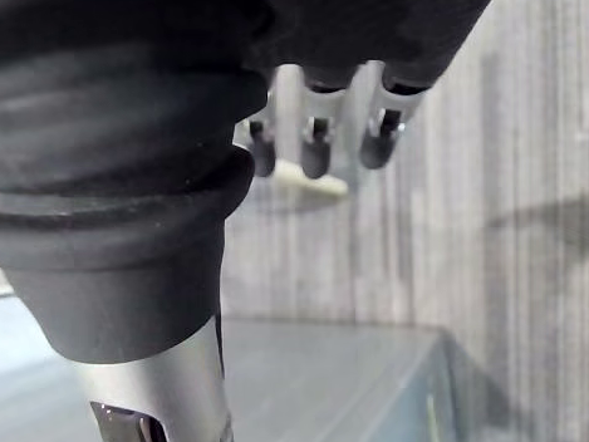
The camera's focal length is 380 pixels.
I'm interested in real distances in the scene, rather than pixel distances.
Measured point to point, pixel (151, 295) and pixel (21, 131) are 3 cm apart.
From where the picture was taken, pixel (393, 314) is about 66 cm away.
Between pixel (21, 131) and pixel (351, 229), the more distant from the lens is pixel (351, 229).
The Euclidean distance from pixel (393, 314) to pixel (266, 222) measures 31 cm.
